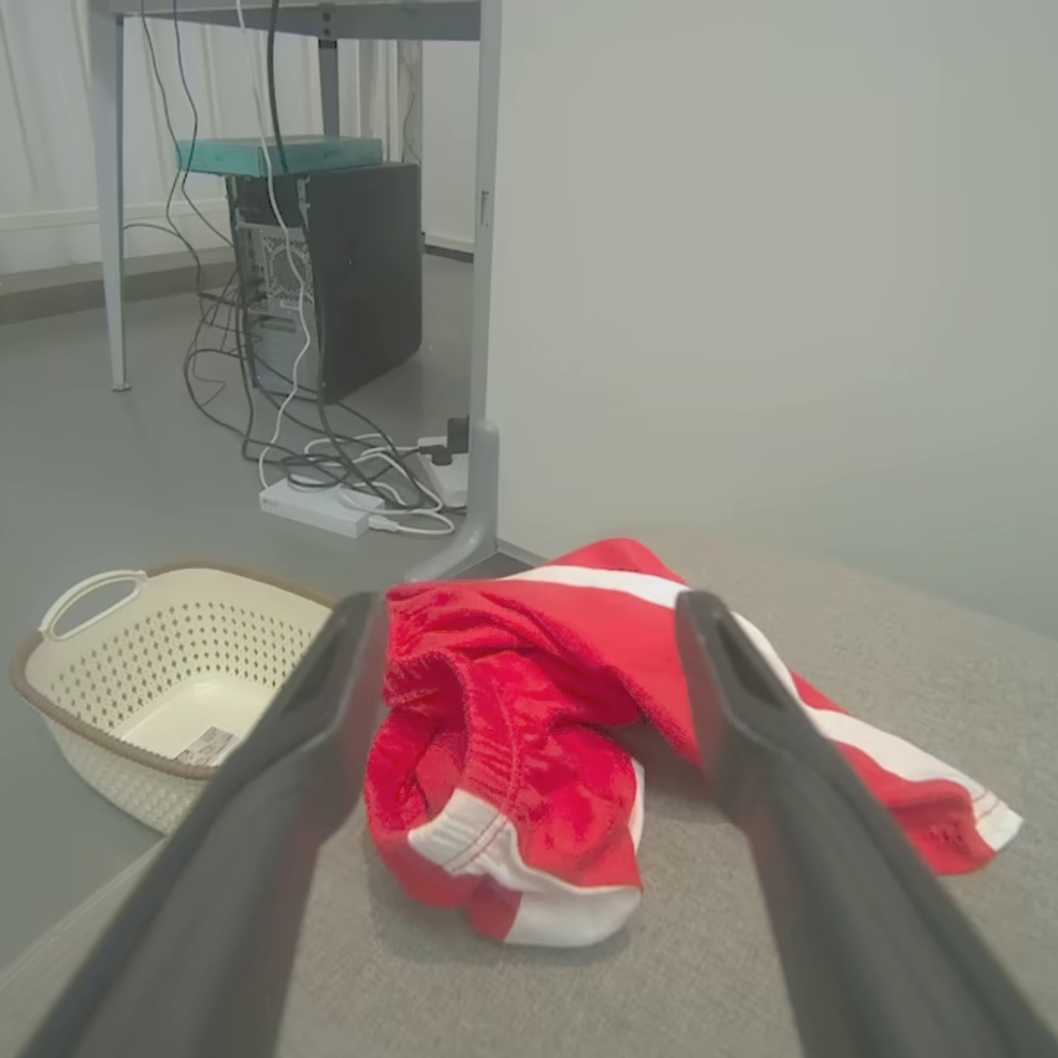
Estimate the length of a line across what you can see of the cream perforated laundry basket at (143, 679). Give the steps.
Real size ≈ 24.5 cm
Endpoints: (77, 771), (224, 567)
Size in pixels = √((224 − 77)² + (771 − 567)²) = 251 px
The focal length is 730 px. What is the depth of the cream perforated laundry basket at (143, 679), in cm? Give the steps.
Depth = focal length × real size / size in pixels = 730 × 24.5 / 251 = 71.3 cm
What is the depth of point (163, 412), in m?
1.46
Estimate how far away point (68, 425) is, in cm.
138.6
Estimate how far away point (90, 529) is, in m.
1.08
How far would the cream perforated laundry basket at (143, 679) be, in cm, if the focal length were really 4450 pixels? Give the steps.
Depth = focal length × real size / size in pixels = 4450 × 24.5 / 251 = 434.4 cm
